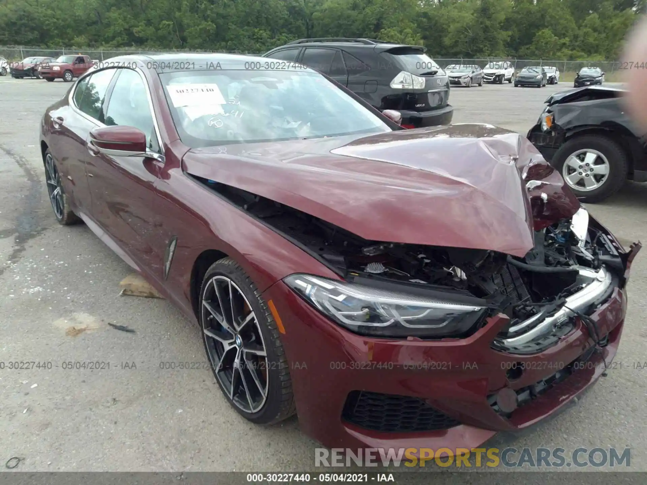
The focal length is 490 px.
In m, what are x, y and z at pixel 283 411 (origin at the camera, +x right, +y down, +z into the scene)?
(-0.17, 0.70, 2.04)

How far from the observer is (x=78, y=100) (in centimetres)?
427

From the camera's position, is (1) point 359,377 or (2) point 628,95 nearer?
(2) point 628,95

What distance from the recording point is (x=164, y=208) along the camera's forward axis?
8.38 ft

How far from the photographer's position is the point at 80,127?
12.4ft

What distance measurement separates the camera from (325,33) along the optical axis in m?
59.1

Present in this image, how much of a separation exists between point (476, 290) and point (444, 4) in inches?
2896

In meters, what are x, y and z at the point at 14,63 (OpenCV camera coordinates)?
(-20.86, -12.12, 33.25)

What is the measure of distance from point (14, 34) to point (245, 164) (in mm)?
67095

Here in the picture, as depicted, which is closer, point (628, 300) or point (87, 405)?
point (87, 405)

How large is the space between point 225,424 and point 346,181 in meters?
1.26

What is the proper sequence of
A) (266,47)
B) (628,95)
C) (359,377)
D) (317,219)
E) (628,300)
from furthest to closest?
(266,47) > (628,300) > (317,219) > (359,377) > (628,95)

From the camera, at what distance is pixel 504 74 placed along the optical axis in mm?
37625

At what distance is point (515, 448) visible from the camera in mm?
2133

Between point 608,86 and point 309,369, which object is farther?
point 608,86

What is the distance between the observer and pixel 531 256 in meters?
2.21

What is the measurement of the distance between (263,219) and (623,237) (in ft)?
12.7

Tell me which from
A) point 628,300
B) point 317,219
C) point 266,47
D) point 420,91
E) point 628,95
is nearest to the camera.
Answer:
point 628,95

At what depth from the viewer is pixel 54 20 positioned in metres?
57.1

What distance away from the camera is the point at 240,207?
7.07 ft

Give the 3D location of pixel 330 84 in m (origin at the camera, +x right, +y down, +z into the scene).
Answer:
(0.05, -1.17, 3.64)

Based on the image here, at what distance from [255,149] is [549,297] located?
62.1 inches

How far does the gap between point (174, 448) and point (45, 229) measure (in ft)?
11.3
